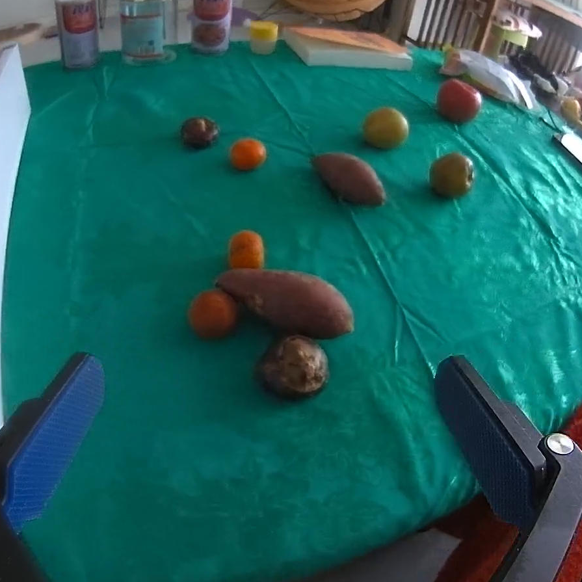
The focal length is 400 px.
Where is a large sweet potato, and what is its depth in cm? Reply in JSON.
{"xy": [285, 300], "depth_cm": 25.1}
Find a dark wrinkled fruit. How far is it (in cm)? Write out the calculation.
Pixel: (292, 367)
Edges: (269, 350), (323, 387)
Size in pixels = sqrt((323 - 269)**2 + (387 - 350)**2) = 65 px
Physical size ~ 4.0 cm
Distance = focal length * physical size / size in pixels = 400 * 4.0 / 65 = 24.6 cm
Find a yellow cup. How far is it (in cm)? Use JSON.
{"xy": [263, 36], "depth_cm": 60.7}
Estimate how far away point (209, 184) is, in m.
0.37
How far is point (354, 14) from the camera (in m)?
1.86
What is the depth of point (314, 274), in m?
0.31
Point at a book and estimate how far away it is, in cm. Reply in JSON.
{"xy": [349, 47], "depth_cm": 62.6}
